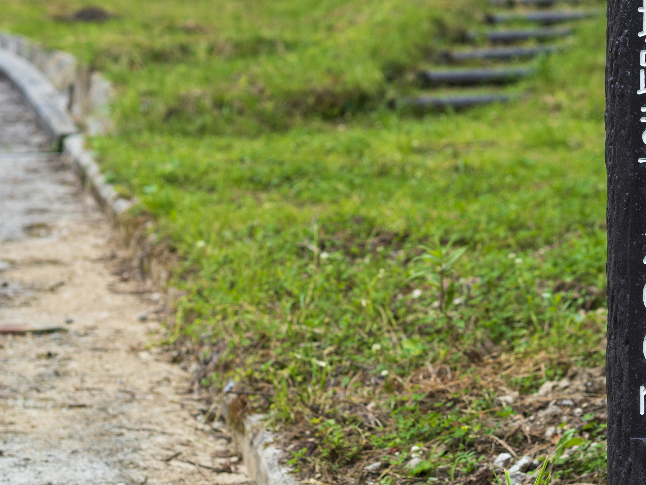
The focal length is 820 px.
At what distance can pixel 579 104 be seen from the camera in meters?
7.20

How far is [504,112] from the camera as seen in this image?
24.0 feet

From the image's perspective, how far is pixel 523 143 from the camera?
6237 mm

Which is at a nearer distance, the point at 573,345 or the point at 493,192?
the point at 573,345

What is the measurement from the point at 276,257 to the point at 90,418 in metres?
1.26

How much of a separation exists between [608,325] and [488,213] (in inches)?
108

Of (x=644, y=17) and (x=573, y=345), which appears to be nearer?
(x=644, y=17)

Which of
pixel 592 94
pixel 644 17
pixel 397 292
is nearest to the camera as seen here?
pixel 644 17

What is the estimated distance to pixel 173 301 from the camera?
4.06 metres

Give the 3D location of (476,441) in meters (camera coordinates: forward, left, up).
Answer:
(2.67, -0.50, -0.65)

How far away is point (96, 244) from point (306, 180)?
1391mm

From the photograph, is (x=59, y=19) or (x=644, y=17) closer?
(x=644, y=17)

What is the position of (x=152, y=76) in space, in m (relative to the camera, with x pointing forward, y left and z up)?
(7.62, 1.57, 1.53)

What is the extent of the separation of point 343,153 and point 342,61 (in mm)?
1944

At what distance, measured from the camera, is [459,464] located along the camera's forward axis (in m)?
2.56

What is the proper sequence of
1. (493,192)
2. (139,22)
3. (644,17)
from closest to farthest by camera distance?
(644,17) < (493,192) < (139,22)

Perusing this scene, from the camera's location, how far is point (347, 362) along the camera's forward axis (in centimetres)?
317

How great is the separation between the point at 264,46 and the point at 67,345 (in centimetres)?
542

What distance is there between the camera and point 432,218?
14.6 feet

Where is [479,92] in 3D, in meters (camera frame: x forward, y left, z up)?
(7.74, -1.48, 1.42)

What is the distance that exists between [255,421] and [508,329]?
1086 mm

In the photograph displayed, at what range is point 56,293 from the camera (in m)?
4.40

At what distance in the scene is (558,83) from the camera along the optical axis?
769 cm
